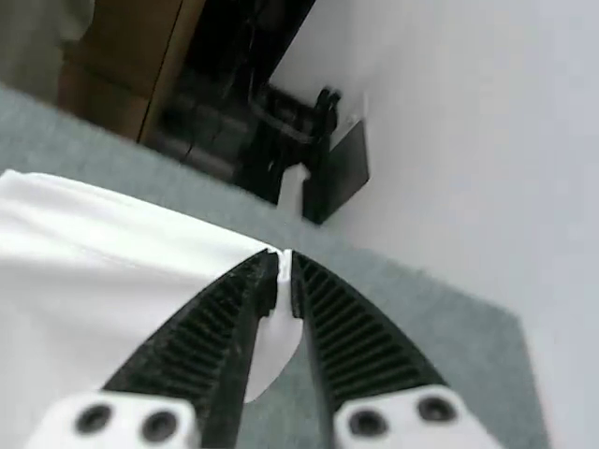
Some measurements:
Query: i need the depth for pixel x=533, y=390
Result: 50 cm
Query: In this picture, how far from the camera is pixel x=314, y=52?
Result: 146 cm
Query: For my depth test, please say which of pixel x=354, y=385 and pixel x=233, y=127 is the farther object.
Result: pixel x=233, y=127
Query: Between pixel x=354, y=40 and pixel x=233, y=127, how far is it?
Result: 50 cm
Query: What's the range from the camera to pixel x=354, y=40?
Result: 140 cm
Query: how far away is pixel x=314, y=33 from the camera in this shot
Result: 141 cm
